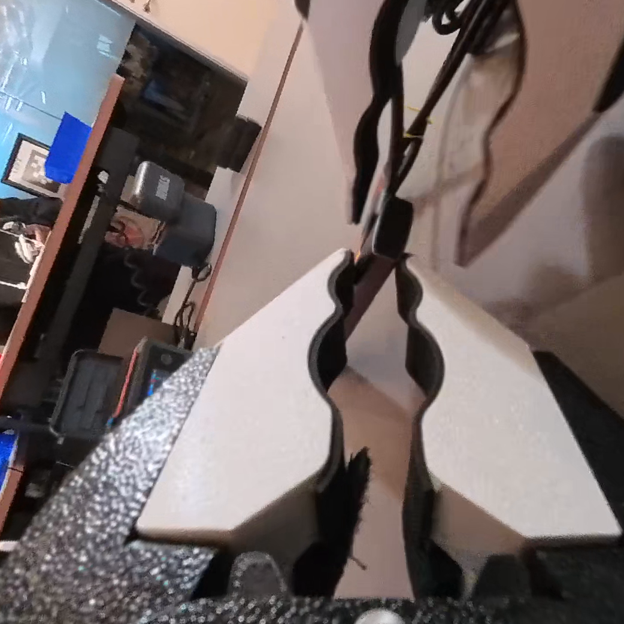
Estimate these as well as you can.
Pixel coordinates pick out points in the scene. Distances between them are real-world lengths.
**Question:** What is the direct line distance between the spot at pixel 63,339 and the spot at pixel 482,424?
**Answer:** 1.71 metres.

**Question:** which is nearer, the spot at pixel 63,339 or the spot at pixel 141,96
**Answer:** The spot at pixel 63,339.

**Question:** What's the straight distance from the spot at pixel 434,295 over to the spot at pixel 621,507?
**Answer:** 0.06 metres.

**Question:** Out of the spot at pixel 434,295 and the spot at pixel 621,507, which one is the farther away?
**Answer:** The spot at pixel 434,295.

